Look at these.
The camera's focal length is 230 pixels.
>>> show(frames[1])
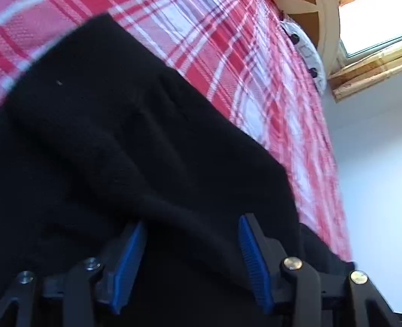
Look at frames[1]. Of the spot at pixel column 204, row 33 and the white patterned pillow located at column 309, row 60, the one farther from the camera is the white patterned pillow located at column 309, row 60.
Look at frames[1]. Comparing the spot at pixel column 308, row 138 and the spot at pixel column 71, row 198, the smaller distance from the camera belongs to the spot at pixel column 71, row 198.
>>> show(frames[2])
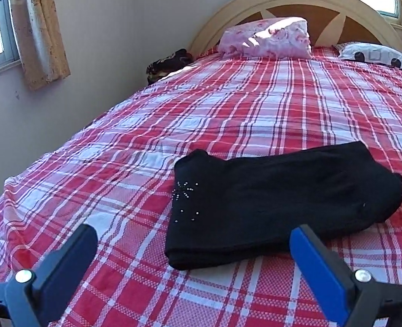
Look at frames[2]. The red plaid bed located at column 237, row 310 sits 17.2cm from the camera.
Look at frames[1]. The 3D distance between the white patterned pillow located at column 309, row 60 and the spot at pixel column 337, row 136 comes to 111.6cm.
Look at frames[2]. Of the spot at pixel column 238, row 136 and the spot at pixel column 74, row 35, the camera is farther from the spot at pixel column 74, row 35.
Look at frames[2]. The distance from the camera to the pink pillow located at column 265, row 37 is 112.0cm.
